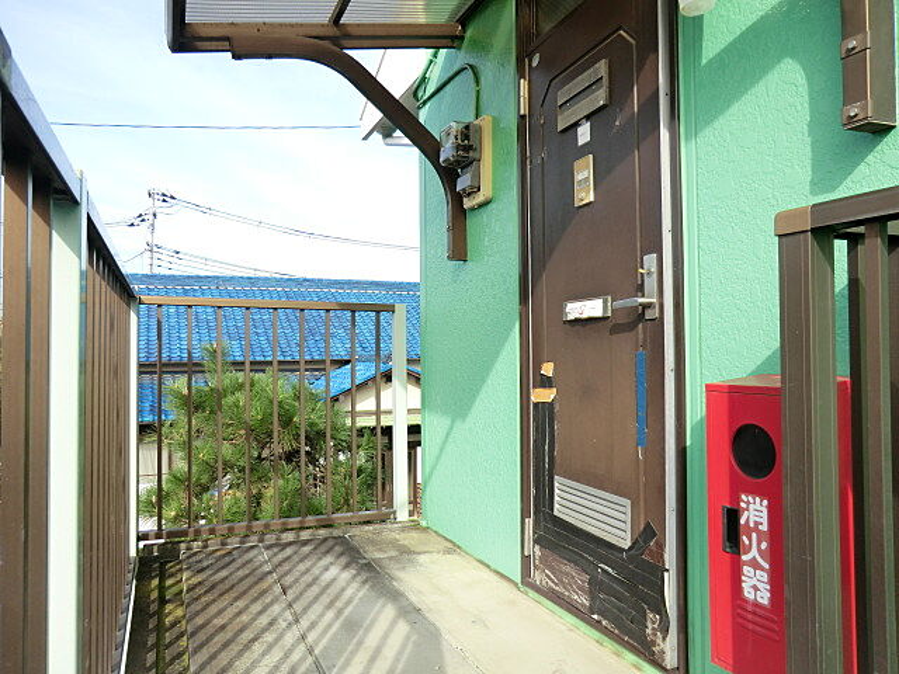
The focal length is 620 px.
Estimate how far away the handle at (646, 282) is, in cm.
171.3
